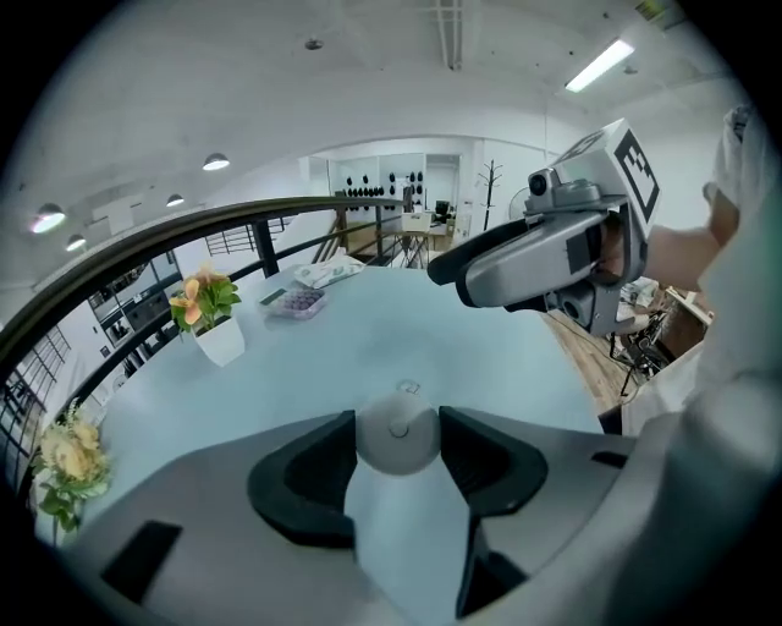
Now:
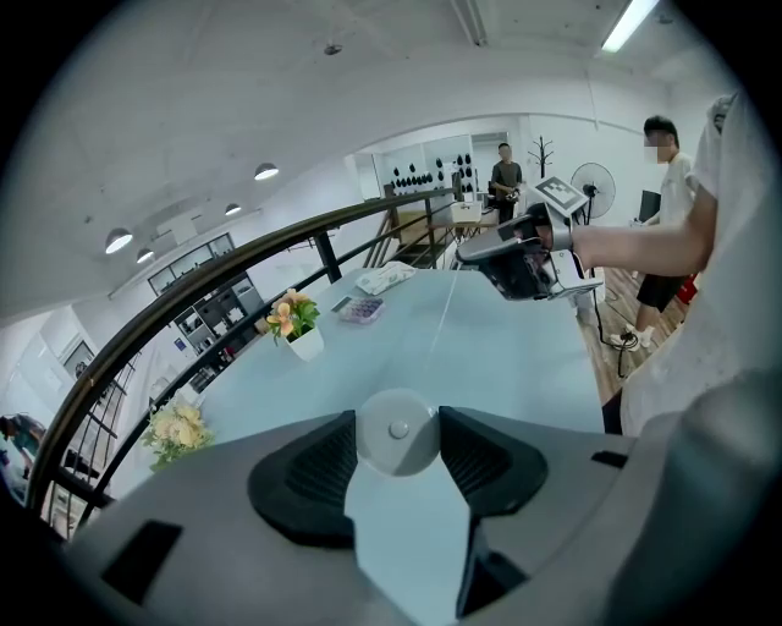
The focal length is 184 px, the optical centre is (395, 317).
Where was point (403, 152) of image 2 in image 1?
[359, 162]
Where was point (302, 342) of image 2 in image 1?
[214, 338]
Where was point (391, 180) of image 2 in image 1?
[343, 188]
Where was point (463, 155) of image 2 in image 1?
[416, 173]
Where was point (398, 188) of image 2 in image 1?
[350, 198]
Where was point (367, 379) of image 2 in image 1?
[300, 388]
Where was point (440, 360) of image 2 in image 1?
[398, 359]
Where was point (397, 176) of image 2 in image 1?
[350, 186]
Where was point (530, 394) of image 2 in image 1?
[514, 391]
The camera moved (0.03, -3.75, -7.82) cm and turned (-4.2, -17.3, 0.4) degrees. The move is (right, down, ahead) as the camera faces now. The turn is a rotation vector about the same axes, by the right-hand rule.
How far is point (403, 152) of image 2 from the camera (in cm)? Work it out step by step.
Same point in image 1: (359, 162)
Lens distortion: too large to triangulate
Depth by eye ≈ 365.4 cm
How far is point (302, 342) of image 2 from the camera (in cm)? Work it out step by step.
Same point in image 1: (214, 338)
Lens distortion: too large to triangulate
Depth by eye ≈ 34.9 cm
